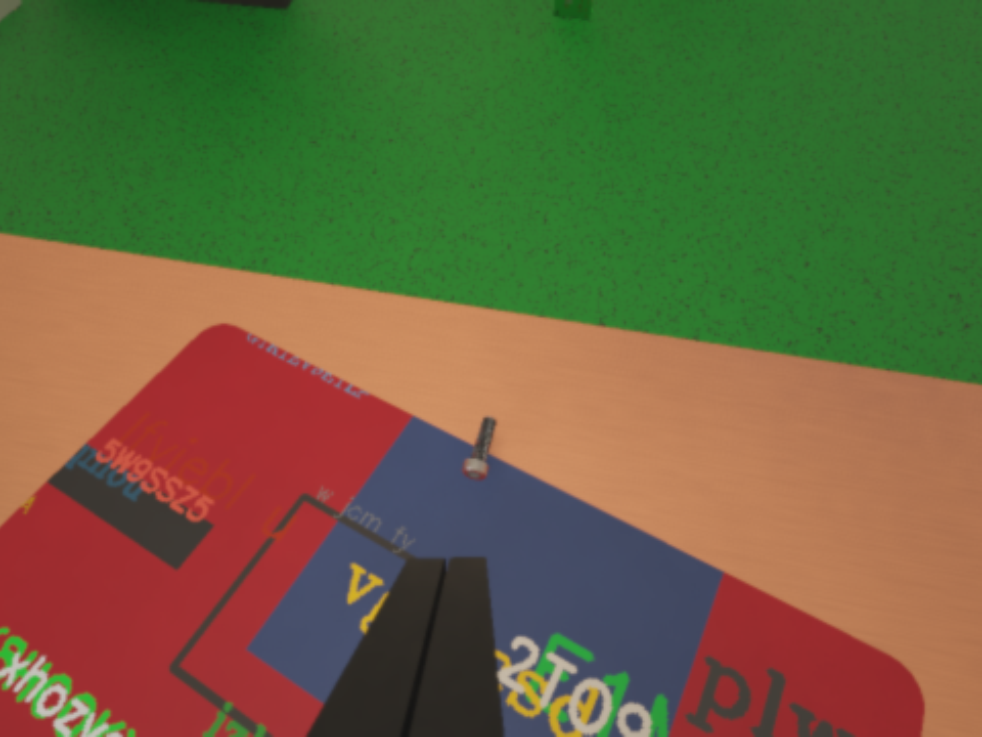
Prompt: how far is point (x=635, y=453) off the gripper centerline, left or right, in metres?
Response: 0.06 metres to the right, more or less.

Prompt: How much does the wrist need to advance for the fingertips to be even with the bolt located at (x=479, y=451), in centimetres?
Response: 11 centimetres in the pointing direction.

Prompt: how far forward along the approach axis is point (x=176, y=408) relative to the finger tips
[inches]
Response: Estimated 5 inches.

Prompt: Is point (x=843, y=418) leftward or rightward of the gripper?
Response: Confirmed: right.

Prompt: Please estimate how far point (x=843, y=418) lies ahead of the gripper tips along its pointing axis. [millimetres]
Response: Estimated 129 millimetres.

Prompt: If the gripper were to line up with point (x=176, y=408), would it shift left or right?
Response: left

